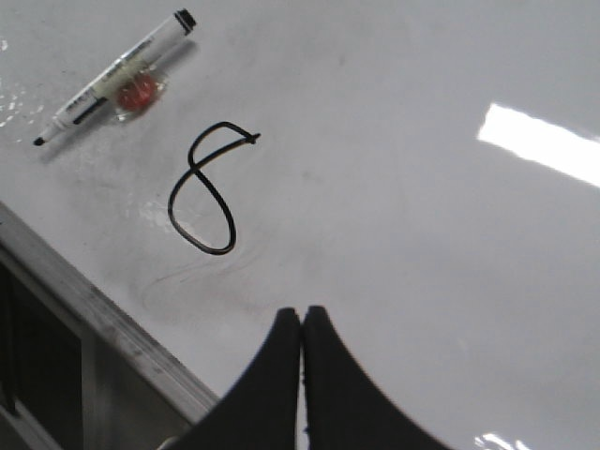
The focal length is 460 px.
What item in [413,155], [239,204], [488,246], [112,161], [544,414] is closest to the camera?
[544,414]

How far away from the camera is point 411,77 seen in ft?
0.896

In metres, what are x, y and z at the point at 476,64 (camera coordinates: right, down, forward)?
(0.099, -0.086, 0.264)

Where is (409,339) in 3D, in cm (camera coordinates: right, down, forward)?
(5.3, 6.3, 23.3)

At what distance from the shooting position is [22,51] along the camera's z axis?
37.5 cm

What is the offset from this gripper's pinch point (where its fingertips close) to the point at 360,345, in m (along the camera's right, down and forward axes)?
(0.029, 0.036, 0.122)

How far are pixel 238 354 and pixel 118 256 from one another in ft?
0.342

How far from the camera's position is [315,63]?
11.62 inches

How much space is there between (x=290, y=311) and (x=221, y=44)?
0.859 feet

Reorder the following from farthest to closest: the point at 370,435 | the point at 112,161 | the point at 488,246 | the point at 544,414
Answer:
1. the point at 112,161
2. the point at 488,246
3. the point at 544,414
4. the point at 370,435

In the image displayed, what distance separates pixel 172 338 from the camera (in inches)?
10.59

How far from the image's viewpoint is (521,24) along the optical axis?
263 mm

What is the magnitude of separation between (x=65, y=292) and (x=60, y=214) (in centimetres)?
5.8

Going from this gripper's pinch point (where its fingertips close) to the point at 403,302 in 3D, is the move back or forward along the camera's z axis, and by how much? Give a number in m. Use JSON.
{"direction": "forward", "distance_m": 0.122}

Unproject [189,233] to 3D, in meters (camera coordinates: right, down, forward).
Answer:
(-0.071, 0.012, 0.286)

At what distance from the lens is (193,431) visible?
6.5 cm

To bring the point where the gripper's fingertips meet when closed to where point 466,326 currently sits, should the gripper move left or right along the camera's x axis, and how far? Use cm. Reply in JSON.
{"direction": "right", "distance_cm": 8.0}

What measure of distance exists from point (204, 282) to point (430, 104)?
0.168 meters

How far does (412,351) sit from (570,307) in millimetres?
76

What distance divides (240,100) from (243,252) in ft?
0.337

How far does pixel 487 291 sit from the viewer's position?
230 mm

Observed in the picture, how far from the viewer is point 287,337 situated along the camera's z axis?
0.307 feet

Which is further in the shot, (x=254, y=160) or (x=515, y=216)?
(x=254, y=160)

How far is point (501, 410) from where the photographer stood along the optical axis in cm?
21.4

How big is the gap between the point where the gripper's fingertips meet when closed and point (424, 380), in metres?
0.133

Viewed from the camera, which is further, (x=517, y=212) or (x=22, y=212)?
(x=22, y=212)

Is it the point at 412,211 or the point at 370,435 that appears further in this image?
the point at 412,211
